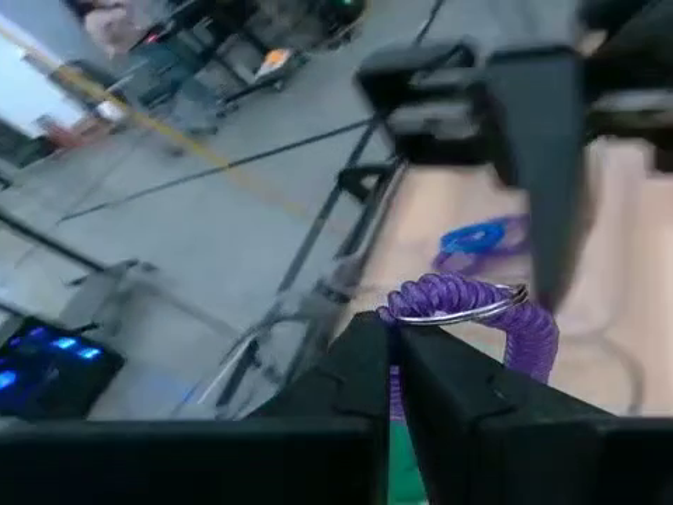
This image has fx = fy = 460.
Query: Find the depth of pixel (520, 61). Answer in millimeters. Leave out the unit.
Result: 123
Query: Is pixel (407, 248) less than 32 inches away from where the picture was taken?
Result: yes
